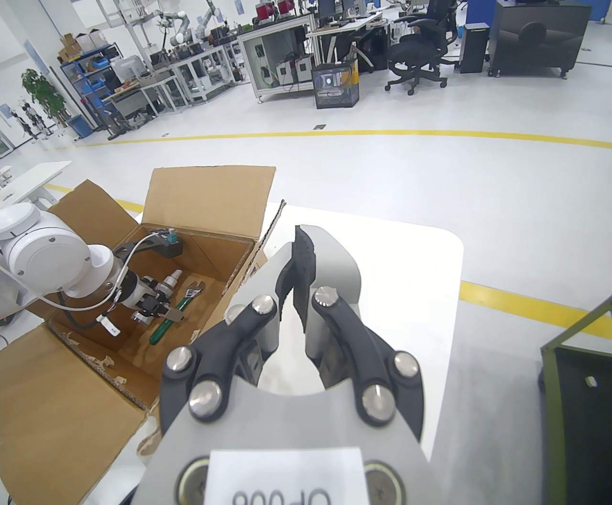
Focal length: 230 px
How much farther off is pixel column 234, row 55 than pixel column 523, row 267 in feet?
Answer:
Roughly 11.5 feet farther from the camera.
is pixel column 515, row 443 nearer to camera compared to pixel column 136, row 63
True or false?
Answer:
true
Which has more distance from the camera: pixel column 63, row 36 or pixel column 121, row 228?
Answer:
I'd go with pixel column 63, row 36.
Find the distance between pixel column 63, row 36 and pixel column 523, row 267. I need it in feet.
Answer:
24.9 feet
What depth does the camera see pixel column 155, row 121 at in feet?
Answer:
Around 14.0 feet.
